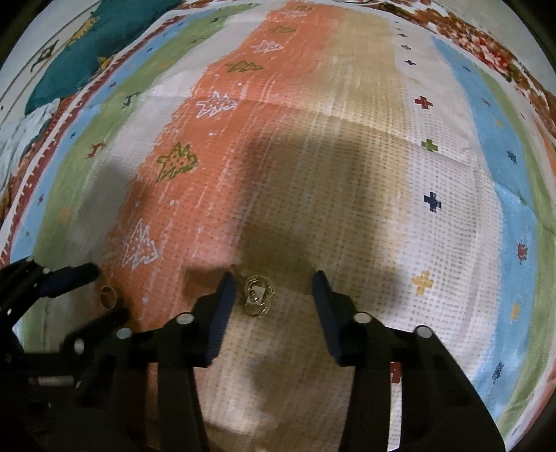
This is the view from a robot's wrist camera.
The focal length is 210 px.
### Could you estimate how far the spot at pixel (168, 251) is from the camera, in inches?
5.0 inches, roughly.

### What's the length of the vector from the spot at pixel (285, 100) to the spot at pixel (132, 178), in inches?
About 5.8 inches, straight-line.

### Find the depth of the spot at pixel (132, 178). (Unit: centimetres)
Estimated at 15.0 centimetres.

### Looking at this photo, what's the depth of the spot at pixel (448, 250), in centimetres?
Maybe 11.2 centimetres.

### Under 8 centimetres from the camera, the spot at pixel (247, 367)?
Nope

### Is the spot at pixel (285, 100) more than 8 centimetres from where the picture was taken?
Yep

